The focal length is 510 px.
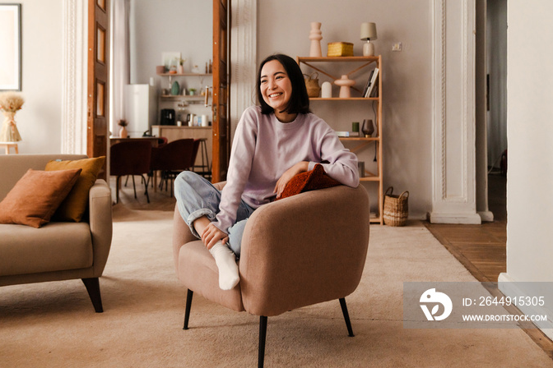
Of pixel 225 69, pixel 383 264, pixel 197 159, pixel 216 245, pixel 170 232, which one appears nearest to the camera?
pixel 216 245

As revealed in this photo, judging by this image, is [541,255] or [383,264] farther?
[383,264]

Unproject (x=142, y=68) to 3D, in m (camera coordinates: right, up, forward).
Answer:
(-2.59, 2.24, 9.78)

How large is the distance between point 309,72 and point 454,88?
1.41 metres

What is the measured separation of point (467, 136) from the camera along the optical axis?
485 centimetres

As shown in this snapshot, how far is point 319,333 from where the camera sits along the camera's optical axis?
2055 mm

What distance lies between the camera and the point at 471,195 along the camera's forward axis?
4.85m

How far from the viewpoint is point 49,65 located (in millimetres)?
5299

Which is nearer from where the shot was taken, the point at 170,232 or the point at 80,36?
the point at 170,232

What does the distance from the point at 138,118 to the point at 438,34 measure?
6.17m

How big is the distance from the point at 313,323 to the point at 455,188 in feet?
10.6

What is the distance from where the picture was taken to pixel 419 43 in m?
4.95

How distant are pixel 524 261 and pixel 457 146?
9.06ft

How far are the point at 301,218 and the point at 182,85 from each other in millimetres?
8572

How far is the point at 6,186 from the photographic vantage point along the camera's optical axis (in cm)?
267

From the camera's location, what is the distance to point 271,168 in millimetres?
2020

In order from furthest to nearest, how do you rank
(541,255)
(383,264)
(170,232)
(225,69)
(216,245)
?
(225,69) → (170,232) → (383,264) → (541,255) → (216,245)

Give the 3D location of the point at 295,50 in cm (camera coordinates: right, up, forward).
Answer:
(19, 134, 508)

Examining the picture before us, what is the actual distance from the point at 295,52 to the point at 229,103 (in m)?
0.84

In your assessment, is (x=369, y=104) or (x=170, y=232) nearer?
(x=170, y=232)

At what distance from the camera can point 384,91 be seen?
197 inches

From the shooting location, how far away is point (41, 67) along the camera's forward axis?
530 cm

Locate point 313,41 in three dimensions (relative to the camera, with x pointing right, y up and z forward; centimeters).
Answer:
(36, 136, 483)
